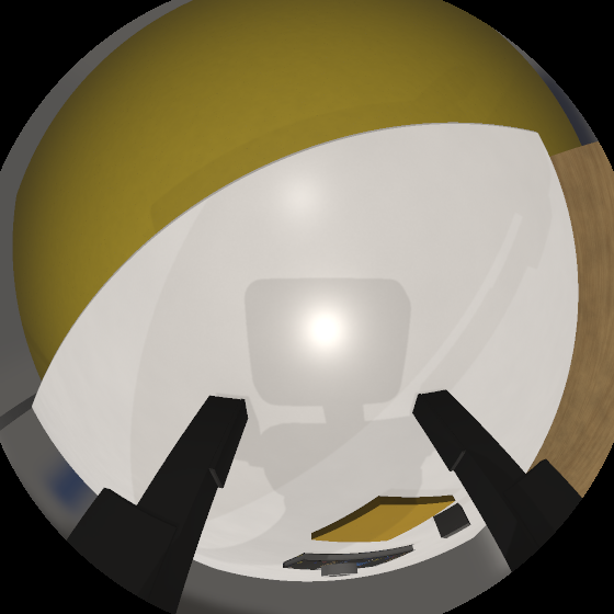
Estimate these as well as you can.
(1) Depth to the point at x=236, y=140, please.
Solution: Around 64.9 cm
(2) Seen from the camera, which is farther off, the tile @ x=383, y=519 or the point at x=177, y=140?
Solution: The point at x=177, y=140
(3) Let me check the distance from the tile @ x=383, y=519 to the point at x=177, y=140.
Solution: Around 129.6 cm
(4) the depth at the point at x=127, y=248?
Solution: Around 74.7 cm
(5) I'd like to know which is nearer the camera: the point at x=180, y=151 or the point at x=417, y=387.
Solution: The point at x=417, y=387
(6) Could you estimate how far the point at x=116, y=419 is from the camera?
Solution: Around 8.5 cm
